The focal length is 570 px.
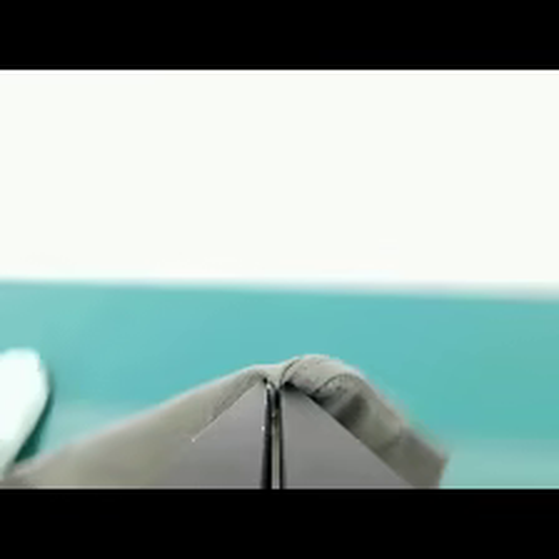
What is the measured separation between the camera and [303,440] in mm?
129

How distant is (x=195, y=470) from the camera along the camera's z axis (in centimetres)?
11.1

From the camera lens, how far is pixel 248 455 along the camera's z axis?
118 millimetres
